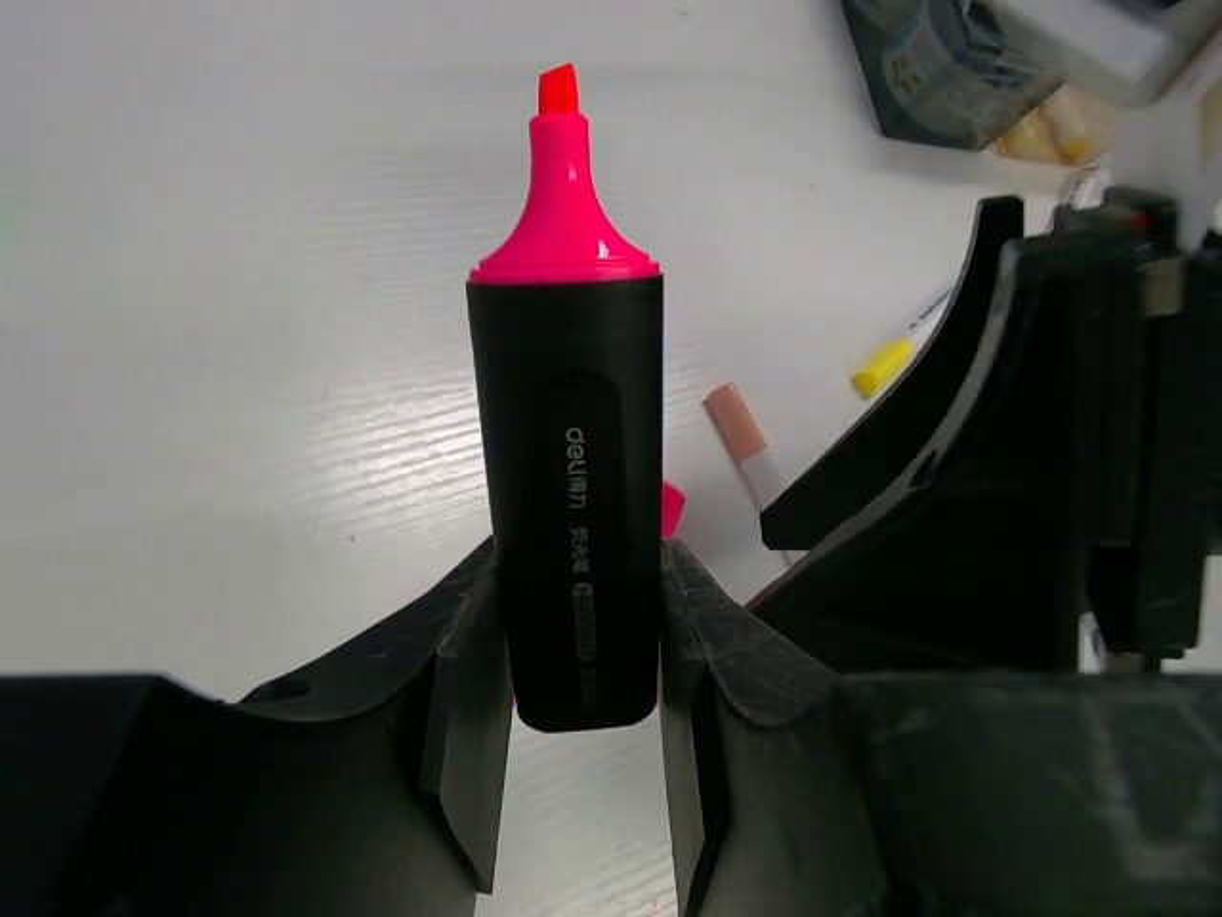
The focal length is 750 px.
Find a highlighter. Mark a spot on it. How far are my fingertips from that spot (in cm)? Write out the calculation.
Where the fingertips would meet: at (586, 551), depth ≈ 14.9 cm
Highlighter: at (566, 300), depth ≈ 9.7 cm
Ahead = object depth - fingertip depth = 9.7 - 14.9 = -5.2 cm
Right of the fingertips ≈ -0.1 cm
Down from the fingertips ≈ -3.8 cm
Distance = √(ahead² + right² + down²) = √((-5.2)² + (-0.1)² + (-3.8)²) = 6.4 cm
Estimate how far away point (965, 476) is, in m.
0.136
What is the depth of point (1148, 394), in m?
0.121
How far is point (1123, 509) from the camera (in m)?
0.126
